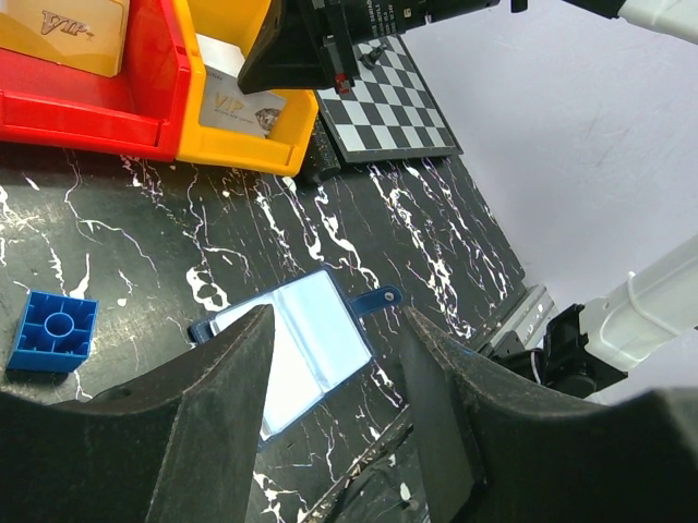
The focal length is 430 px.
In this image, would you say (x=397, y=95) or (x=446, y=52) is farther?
(x=446, y=52)

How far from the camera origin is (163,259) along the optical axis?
0.32m

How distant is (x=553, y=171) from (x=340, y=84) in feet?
1.64

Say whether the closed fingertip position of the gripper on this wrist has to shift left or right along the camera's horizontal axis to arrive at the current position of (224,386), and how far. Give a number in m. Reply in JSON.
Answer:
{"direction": "left", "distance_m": 0.022}

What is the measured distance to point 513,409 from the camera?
0.06 metres

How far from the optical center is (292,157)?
39.1cm

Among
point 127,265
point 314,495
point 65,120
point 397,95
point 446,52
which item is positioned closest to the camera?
point 65,120

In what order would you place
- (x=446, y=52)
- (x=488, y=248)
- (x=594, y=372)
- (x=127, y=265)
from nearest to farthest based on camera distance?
(x=127, y=265) < (x=594, y=372) < (x=488, y=248) < (x=446, y=52)

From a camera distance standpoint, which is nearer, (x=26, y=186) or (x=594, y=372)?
(x=26, y=186)

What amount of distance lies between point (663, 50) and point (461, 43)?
0.946 feet

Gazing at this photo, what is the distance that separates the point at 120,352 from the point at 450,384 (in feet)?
0.82

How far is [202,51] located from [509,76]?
1.758 ft

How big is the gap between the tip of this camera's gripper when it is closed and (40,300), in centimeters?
16.9

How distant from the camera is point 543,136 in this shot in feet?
2.23

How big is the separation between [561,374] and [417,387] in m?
0.41

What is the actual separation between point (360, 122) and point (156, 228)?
310 millimetres

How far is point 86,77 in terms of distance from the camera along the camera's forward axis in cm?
32.9

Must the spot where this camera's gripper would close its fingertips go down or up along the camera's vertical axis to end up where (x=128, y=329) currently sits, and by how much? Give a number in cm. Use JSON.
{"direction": "down", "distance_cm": 2.4}

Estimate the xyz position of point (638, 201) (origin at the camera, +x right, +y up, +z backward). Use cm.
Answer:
(44.5, 9.6, -63.1)

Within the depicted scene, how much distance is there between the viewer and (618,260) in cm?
67.9

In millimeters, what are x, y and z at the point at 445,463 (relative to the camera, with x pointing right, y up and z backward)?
(21, -41, -87)

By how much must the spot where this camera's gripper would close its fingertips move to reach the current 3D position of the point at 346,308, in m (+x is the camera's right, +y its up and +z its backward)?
(0.007, -0.024, -0.260)

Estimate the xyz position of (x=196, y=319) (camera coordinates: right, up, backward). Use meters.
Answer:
(-0.106, -0.040, -0.315)

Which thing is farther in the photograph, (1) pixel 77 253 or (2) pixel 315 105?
(2) pixel 315 105

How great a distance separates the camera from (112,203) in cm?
30.6

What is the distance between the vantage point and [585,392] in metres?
0.44

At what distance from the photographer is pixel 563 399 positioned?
69 mm
